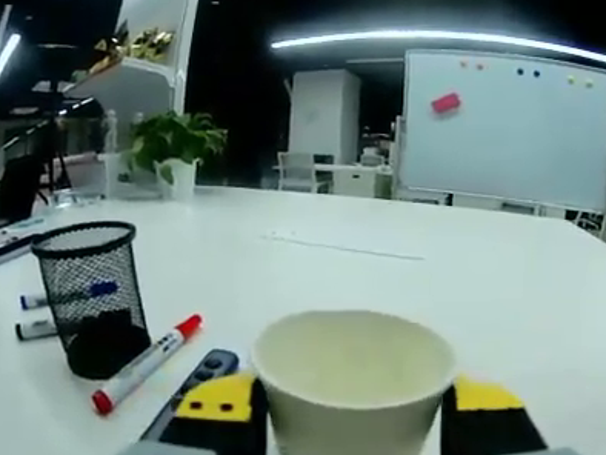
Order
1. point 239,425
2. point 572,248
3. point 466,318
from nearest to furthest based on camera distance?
point 239,425, point 466,318, point 572,248

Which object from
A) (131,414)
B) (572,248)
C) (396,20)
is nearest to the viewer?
(131,414)

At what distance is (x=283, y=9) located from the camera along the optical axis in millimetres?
3179

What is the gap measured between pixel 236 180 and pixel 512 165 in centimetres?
497.2

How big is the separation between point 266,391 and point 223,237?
520 millimetres

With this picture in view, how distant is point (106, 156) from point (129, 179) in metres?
0.135

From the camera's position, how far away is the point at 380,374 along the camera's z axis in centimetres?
11.8

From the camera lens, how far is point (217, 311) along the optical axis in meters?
0.309

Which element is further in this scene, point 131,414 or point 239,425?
point 131,414

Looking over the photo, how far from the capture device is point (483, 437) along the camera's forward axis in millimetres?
58

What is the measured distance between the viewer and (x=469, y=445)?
5.6cm

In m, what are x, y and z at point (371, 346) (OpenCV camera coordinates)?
(0.027, 0.049, 0.124)

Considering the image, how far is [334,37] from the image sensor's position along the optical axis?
3.868 meters

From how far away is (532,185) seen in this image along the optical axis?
1000 millimetres

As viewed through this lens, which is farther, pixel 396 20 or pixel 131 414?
pixel 396 20

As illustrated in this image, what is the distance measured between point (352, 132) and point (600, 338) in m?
6.306

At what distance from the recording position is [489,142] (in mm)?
1061

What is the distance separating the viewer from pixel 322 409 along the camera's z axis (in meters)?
0.072

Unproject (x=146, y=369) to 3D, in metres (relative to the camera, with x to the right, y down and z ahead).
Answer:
(-0.114, 0.099, 0.195)

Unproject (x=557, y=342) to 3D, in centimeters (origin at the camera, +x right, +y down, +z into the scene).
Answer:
(22.3, 10.7, 21.1)

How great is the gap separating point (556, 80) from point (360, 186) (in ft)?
8.074

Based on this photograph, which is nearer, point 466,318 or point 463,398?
point 463,398

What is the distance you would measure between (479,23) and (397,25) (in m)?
1.011
